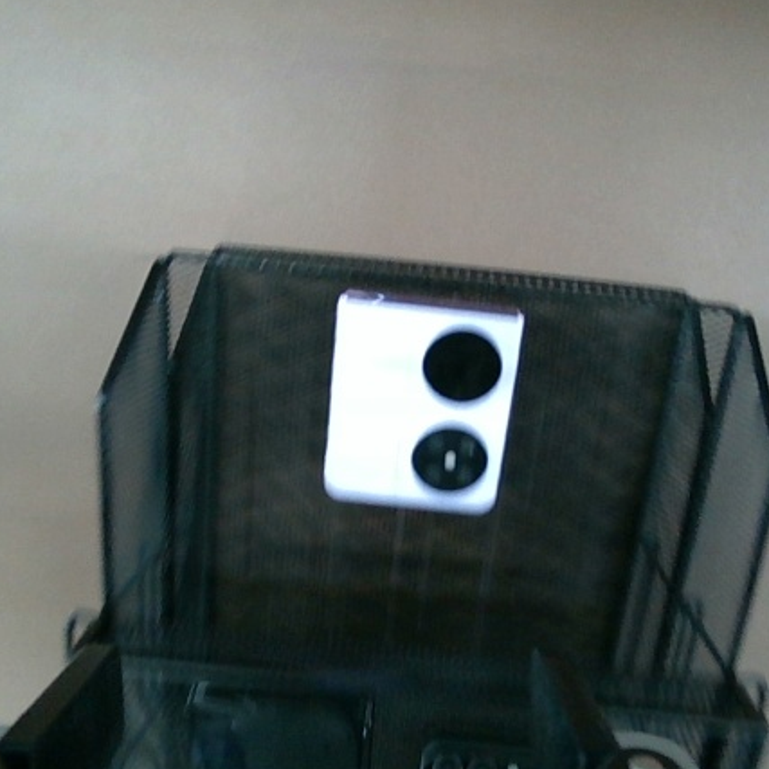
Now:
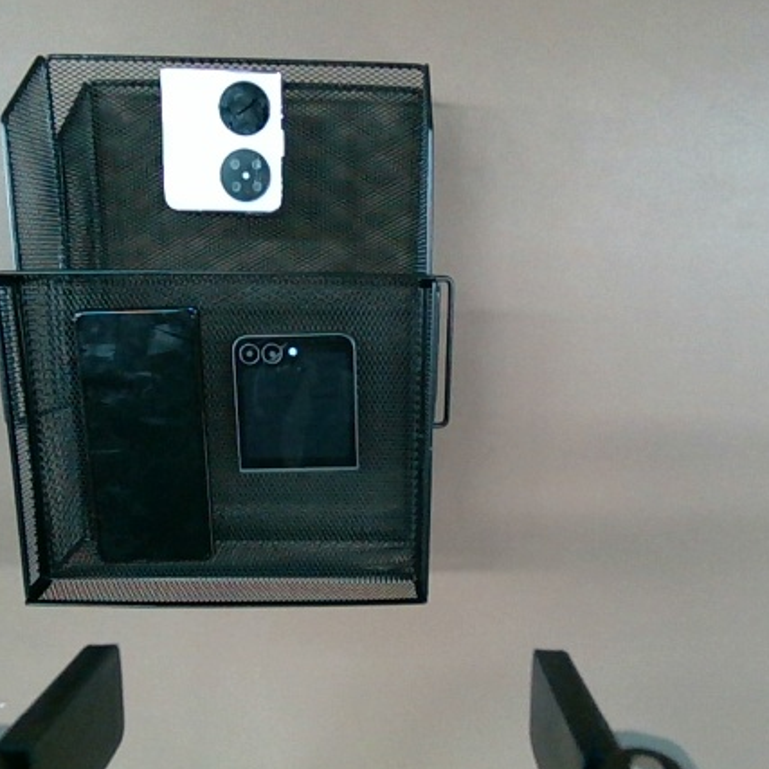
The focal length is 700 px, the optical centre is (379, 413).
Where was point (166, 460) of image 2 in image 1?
out of view
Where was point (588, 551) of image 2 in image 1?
out of view
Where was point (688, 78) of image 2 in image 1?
out of view
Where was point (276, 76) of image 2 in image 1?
[516, 321]
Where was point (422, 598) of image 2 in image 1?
out of view
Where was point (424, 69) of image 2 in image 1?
[741, 318]
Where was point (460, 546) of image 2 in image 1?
out of view
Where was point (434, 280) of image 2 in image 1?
[766, 715]
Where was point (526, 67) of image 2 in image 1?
out of view
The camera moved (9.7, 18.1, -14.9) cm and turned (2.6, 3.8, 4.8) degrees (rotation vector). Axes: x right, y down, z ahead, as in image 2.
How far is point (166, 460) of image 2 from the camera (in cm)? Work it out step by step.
Match in image 1: out of view, so can't triangulate
Estimated depth ≈ 41.8 cm
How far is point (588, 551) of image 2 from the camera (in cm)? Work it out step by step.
Match in image 1: out of view, so can't triangulate
Estimated depth ≈ 58.7 cm
